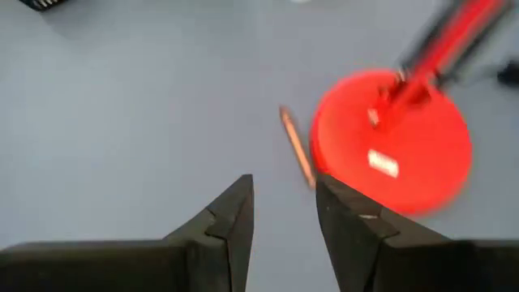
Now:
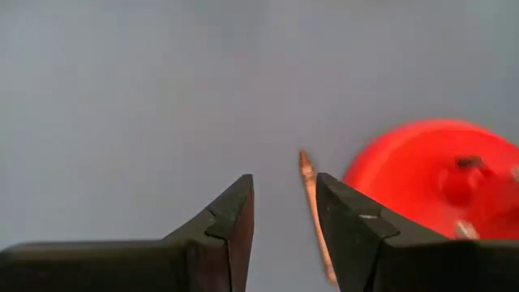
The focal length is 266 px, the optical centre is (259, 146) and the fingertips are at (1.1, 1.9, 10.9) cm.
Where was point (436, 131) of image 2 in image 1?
[368, 78]
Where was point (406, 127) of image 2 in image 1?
[349, 79]
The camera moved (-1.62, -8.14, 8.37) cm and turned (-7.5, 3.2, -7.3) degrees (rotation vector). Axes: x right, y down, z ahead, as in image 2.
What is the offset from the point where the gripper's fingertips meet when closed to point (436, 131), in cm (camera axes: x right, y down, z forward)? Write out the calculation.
Match in image 1: (368, 78)
Lens distortion: small
With the camera's turn undone = (368, 78) rotated by (7.5, -3.2, 7.3) degrees = (365, 56)
Shift in y = 56 - 131 = -75 px
Pixels from centre = 56 - 146 = -90 px
Depth = (focal length * move down - pixels from centre * move ahead) / shift = (266 * (-8.14) - (-90) * 8.37) / (-75) = (-2165.24 - (-753.3)) / (-75) = -1411.94 / (-75) = 18.8 cm
Right of the camera ~ 12.7 cm
Down from the camera ~ -1.1 cm
From the fingertips = (right, down, depth) - fingertips = (12.7, -1.1, 18.8) - (1.1, 1.9, 10.9) = (11.6, -3.0, 7.9) cm
Between the fingers? no
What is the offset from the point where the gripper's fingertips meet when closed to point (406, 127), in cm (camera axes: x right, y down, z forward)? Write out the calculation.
Match in image 1: (349, 79)
Lens distortion: small
With the camera's turn undone = (349, 79) rotated by (7.5, -3.2, 7.3) degrees = (346, 54)
Shift in y = 54 - 127 = -73 px
Pixels from centre = 54 - 146 = -92 px
Depth = (focal length * move down - pixels from centre * move ahead) / shift = (266 * (-8.14) - (-92) * 8.37) / (-73) = (-2165.24 - (-770.04)) / (-73) = -1395.2 / (-73) = 19.1 cm
Right of the camera = (x - centre x) * depth / focal length = (406 - 259) * 19.1 / 266 = 10.6 cm
Down from the camera = (y - centre y) * depth / focal length = (127 - 146) * 19.1 / 266 = -1.4 cm
From the fingertips = (right, down, depth) - fingertips = (10.6, -1.4, 19.1) - (1.1, 1.9, 10.9) = (9.5, -3.3, 8.2) cm
Between the fingers? no
